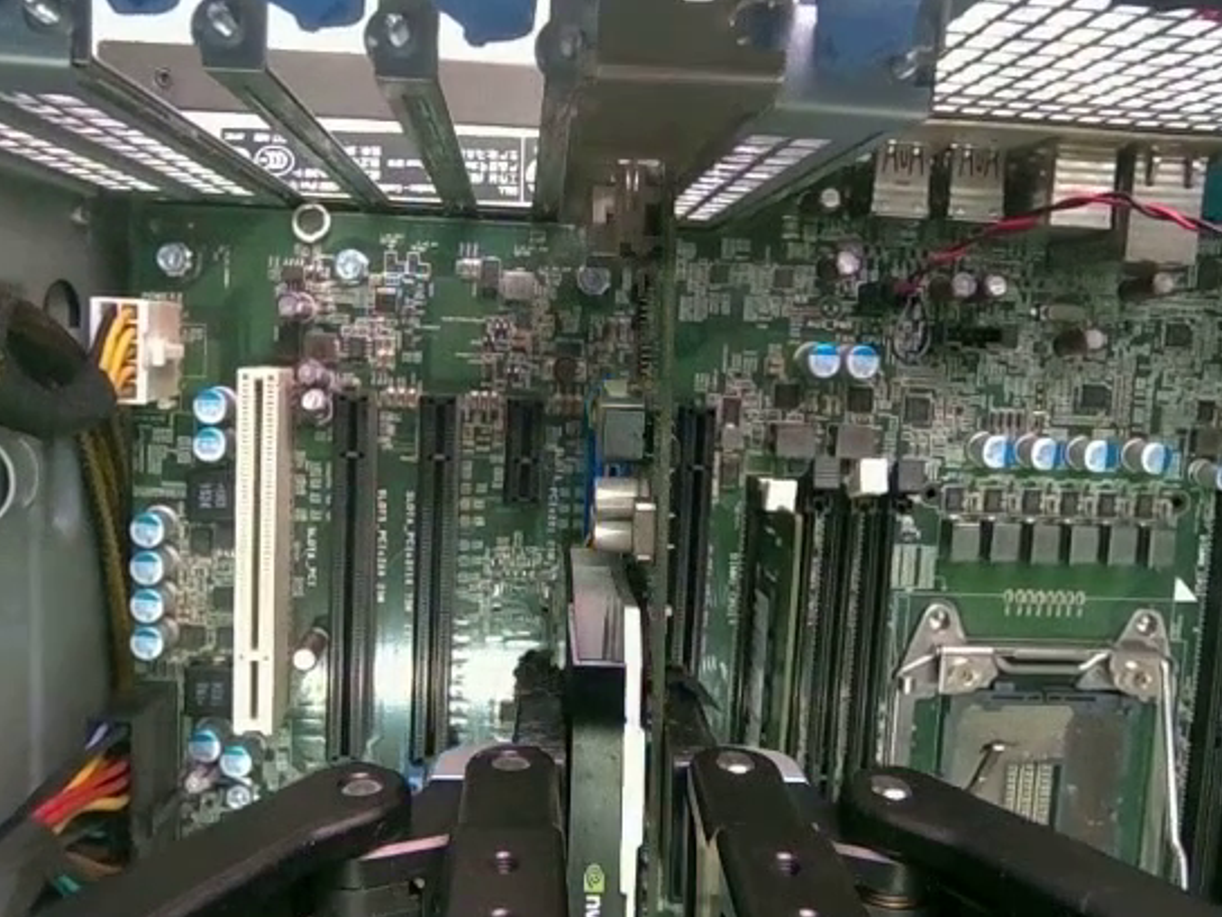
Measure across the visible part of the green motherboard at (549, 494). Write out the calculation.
Real size ≈ 27.5 cm
Opposite edges: (135, 457), (1208, 555)
Size in the image = √((1208 − 135)² + (555 − 457)²) = 1077 px
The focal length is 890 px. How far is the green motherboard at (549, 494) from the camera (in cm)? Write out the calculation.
Depth = focal length × real size / size in the image = 890 × 27.5 / 1077 = 22.7 cm
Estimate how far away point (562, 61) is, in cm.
10.5
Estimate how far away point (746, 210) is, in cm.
18.8
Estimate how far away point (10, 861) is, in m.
0.16
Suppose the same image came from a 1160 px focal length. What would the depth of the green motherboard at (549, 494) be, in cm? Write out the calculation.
Depth = focal length × real size / size in the image = 1160 × 27.5 / 1077 = 29.6 cm
